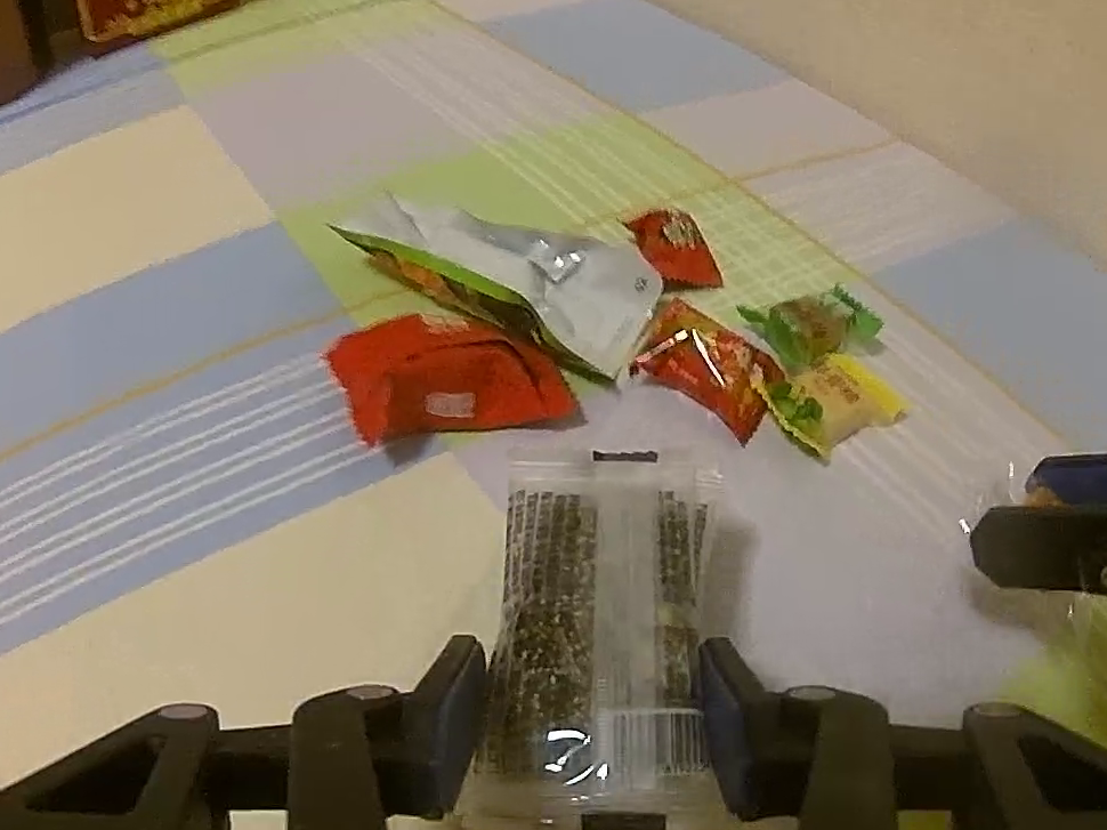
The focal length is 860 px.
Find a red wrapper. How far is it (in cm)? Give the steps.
Location: (708, 362)
Endpoints: (649, 330), (765, 404)
Span in pixels = √((765 − 649)² + (404 − 330)²) = 138 px
Real span ≈ 4.3 cm
Depth = focal length × real span ÷ span in pixels = 860 × 4.3 ÷ 138 = 26.8 cm
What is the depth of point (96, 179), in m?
0.34
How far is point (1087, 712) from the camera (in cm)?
19.7
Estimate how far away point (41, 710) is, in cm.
18.2
